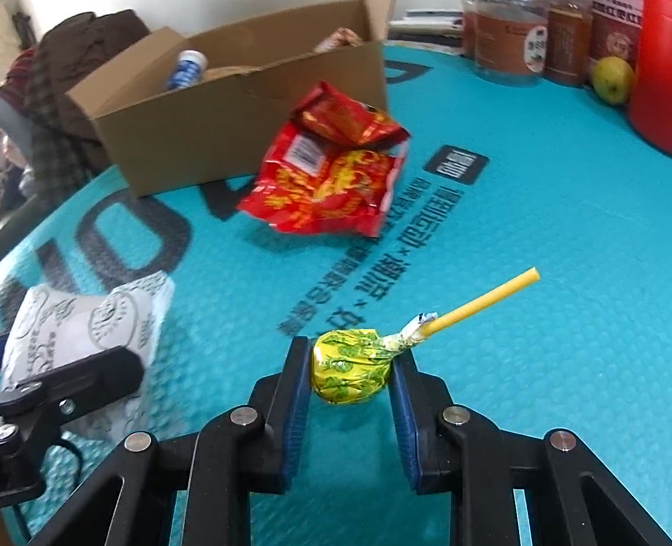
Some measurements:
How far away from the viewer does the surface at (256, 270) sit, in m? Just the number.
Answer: 0.198
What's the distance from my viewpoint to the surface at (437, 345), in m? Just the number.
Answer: 0.152
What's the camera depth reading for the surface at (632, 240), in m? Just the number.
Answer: 0.160
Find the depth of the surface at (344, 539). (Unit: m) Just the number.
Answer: 0.107
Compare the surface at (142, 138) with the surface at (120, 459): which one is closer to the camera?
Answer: surface at (120, 459)
